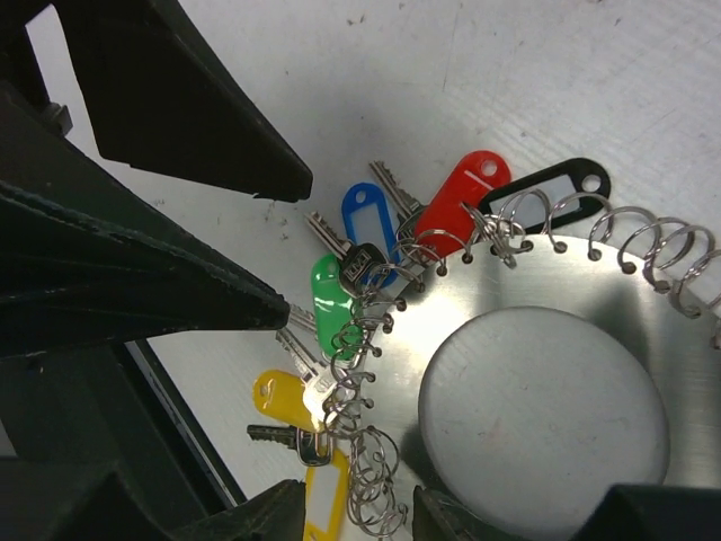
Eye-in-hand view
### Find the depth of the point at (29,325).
~10.5 centimetres

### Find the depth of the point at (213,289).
~10.8 centimetres

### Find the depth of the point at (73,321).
~10.9 centimetres

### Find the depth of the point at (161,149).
~14.6 centimetres

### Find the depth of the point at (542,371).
~15.9 centimetres

